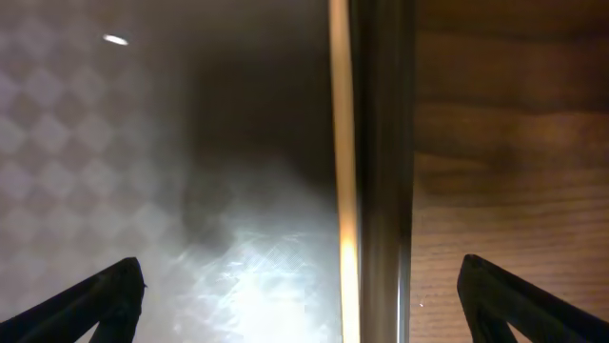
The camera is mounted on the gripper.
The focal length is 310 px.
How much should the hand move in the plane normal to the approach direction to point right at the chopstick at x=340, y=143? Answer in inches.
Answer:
0.6 in to the right; 1.3 in up
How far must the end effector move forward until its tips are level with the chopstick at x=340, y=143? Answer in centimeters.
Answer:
around 3.8 cm
